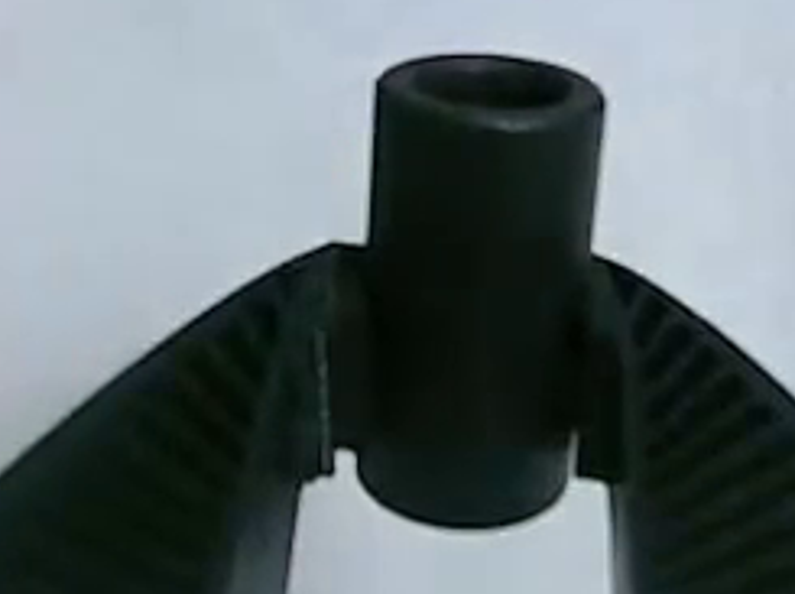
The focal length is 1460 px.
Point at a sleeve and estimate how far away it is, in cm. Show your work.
Location: (481, 228)
Edges: (470, 56), (470, 530)
Apparent size = 530 - 56 = 474 px
True size ≈ 4.3 cm
Distance from the camera = focal length * true size / apparent size = 1460 * 4.3 / 474 = 13.2 cm
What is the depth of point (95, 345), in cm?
23.0
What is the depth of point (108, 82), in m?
0.262
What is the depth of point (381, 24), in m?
0.264
